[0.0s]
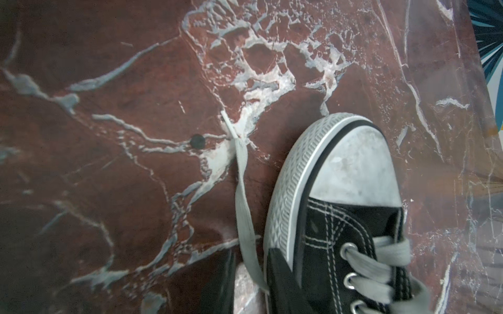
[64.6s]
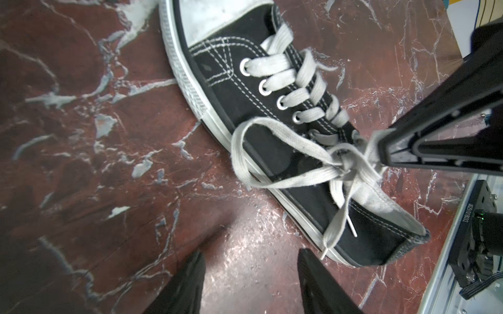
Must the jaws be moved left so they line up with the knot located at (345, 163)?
No
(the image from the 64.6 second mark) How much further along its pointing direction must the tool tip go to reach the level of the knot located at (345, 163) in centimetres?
~3.7 cm
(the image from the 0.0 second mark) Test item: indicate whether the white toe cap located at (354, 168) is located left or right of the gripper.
Right
